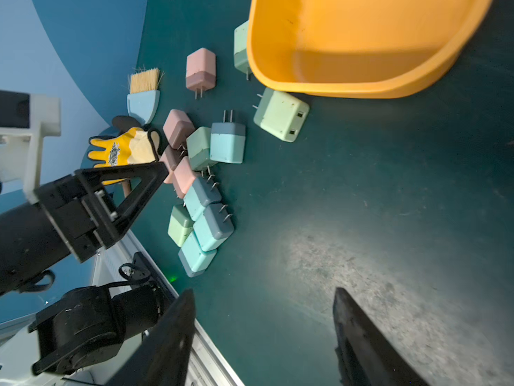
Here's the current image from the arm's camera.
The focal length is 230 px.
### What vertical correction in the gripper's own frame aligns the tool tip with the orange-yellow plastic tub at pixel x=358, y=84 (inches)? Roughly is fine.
The gripper should go 3 in up.

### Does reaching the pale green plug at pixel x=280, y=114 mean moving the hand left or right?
My answer: right.

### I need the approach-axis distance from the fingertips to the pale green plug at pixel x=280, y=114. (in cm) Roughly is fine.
It's 17 cm.

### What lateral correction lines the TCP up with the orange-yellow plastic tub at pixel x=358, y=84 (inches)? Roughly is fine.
Around 2 in to the right.

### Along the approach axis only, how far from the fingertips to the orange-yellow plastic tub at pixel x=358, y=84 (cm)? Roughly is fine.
Approx. 9 cm.

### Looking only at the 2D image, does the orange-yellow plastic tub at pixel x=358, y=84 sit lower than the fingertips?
No.

